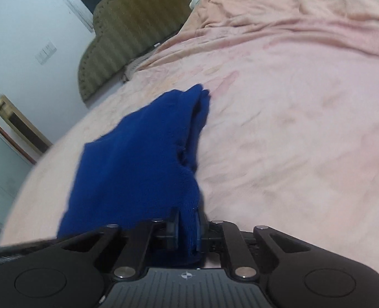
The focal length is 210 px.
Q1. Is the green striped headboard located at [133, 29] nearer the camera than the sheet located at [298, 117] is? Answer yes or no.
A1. no

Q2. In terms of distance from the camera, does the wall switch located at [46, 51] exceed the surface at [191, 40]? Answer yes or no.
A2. yes

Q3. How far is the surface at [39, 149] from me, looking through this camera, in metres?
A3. 1.198 metres

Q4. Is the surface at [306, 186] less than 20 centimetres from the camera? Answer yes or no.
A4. yes

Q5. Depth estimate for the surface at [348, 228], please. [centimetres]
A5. 9.0 centimetres

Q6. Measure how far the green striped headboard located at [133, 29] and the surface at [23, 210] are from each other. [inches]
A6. 52.6 inches

